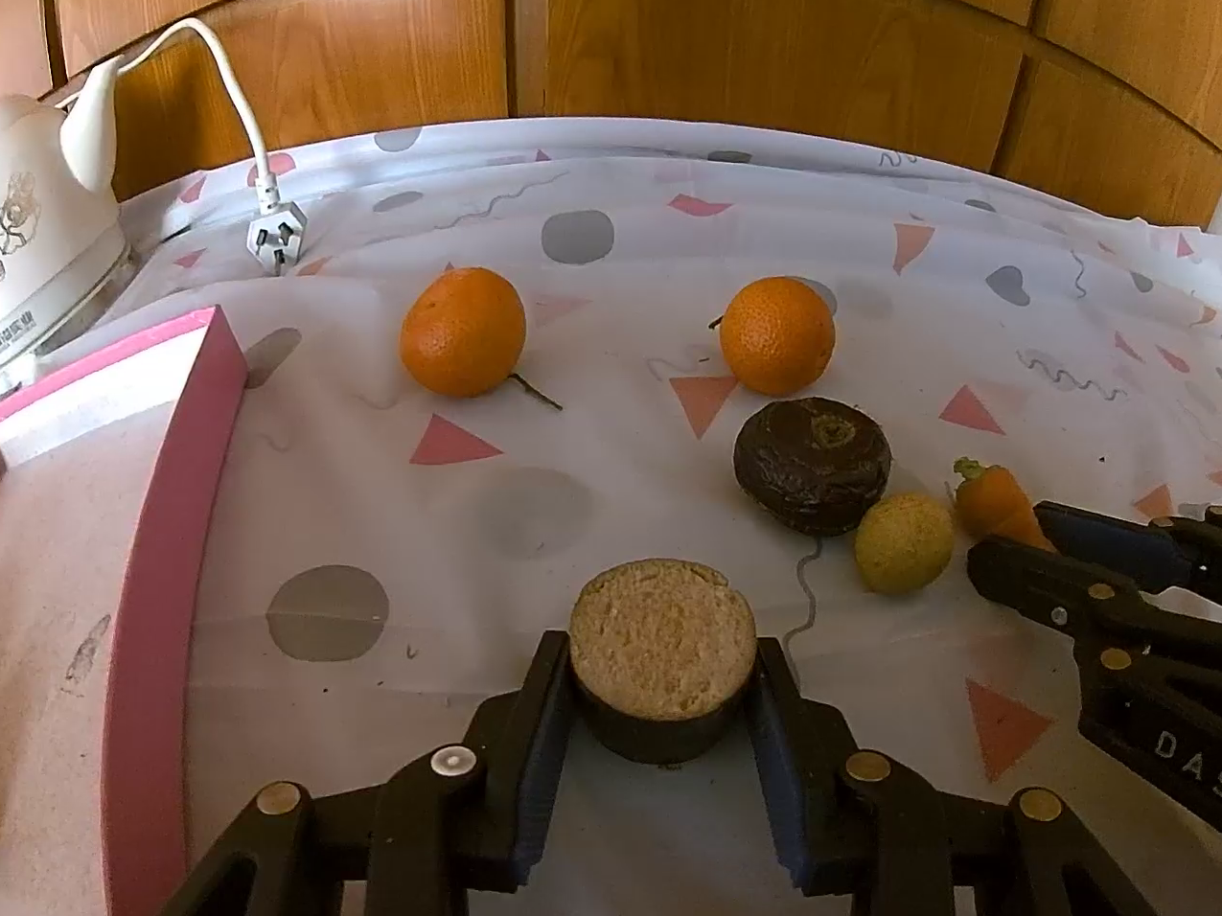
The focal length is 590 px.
Q1. Suppose the dark round fruit located at (808,457) and a cup placed at the exact middle of the image trade positions. Which way does the dark round fruit located at (808,457) travel, right or left?
A1. left

Q2. To approach the yellowish fruit located at (904,539), should a gripper at the image's centre head left or right in the picture?
A2. right

